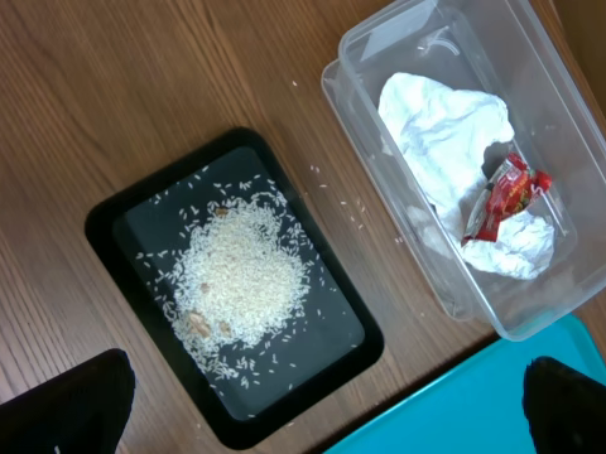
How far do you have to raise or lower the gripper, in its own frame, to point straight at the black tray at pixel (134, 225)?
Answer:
4.1 in down.
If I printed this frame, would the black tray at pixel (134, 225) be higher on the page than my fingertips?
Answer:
Yes.
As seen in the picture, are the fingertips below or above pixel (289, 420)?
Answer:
Above.
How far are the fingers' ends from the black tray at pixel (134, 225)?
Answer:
Roughly 14.6 in.
